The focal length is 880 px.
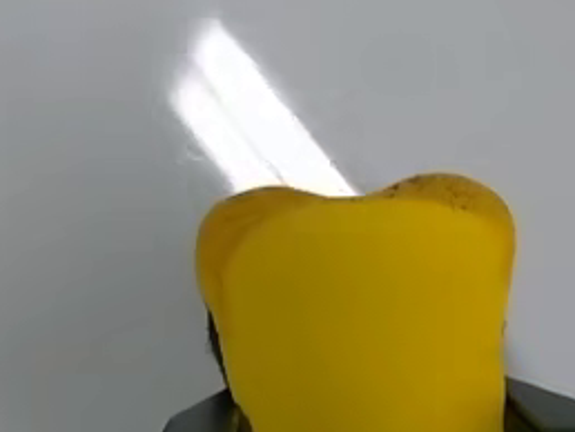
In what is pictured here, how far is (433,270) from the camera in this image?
91 millimetres

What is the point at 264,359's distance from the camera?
89 millimetres

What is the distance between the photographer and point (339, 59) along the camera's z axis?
0.524 ft

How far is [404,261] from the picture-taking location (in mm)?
90

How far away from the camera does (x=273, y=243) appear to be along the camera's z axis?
3.63 inches
